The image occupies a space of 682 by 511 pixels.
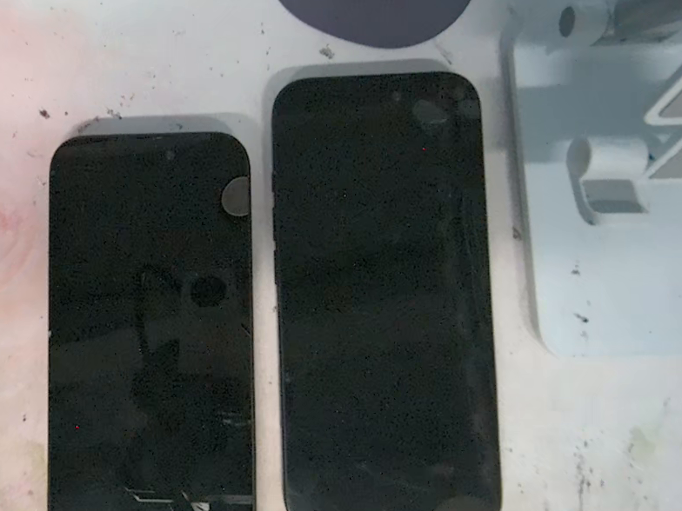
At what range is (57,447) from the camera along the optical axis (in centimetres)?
18.8

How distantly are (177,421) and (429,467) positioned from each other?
86mm

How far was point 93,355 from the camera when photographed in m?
0.193

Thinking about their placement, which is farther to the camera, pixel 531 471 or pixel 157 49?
pixel 531 471

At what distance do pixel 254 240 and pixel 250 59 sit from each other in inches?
2.52

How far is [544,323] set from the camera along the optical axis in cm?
23.2

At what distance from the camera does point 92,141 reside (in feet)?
0.649

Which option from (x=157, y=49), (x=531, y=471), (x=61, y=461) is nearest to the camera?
(x=61, y=461)

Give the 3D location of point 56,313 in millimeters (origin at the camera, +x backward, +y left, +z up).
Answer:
(-190, 100, -20)

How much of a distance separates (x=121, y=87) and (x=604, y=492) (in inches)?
8.46

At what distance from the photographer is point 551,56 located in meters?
0.238

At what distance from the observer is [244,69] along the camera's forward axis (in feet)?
0.718

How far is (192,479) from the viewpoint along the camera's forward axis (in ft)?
0.648

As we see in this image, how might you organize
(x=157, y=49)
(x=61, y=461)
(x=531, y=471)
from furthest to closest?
(x=531, y=471) > (x=157, y=49) > (x=61, y=461)

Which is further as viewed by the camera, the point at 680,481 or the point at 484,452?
the point at 680,481

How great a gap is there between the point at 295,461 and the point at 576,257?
0.382 feet

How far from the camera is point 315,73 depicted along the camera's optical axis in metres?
0.225

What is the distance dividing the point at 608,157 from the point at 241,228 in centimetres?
11.0

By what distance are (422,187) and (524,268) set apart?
1.82 inches

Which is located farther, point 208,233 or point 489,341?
point 489,341

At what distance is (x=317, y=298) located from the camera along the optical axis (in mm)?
214

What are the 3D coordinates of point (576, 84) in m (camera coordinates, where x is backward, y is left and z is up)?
(-0.241, -0.077, 0.057)

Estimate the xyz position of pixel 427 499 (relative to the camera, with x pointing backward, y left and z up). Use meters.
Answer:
(-0.216, -0.025, -0.076)
